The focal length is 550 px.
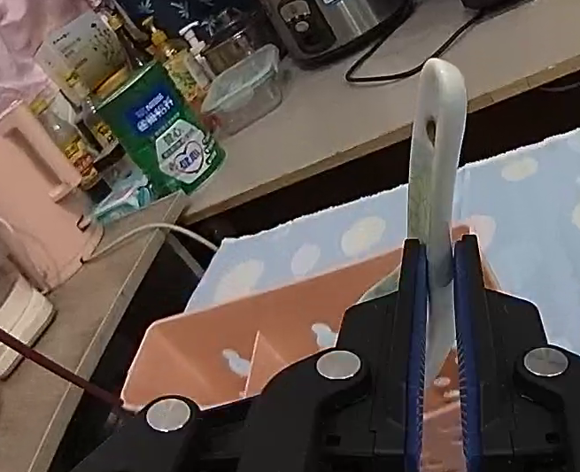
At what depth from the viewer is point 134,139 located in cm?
78.0

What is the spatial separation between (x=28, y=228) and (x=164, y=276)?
0.22 m

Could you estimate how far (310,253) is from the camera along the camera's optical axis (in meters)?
0.54

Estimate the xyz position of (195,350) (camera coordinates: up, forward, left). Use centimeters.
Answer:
(-6.4, 30.3, 5.5)

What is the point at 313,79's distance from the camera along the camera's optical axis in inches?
35.28

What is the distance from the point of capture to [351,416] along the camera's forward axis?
73mm

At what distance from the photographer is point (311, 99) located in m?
0.83

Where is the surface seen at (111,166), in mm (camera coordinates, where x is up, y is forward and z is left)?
(116, 1009, 346)

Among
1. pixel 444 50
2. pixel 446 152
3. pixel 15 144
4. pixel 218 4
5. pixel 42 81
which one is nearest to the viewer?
pixel 446 152

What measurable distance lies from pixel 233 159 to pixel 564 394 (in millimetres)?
785

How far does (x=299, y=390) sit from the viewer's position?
0.07 m

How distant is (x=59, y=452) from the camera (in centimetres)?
55.5

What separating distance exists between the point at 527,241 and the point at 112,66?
1.10m

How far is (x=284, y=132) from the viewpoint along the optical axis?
0.79 m

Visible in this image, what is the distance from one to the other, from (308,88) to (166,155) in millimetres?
256

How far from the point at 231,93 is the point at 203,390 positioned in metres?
0.65

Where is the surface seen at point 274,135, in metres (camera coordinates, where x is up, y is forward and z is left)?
(0.145, 0.801, 0.025)

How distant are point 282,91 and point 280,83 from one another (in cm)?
2.0

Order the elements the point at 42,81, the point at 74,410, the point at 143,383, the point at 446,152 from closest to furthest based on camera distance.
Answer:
the point at 446,152
the point at 143,383
the point at 74,410
the point at 42,81

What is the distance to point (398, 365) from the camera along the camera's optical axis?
0.256ft

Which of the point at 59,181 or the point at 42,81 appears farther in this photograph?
the point at 42,81

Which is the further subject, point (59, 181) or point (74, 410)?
point (59, 181)

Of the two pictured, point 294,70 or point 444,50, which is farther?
point 294,70
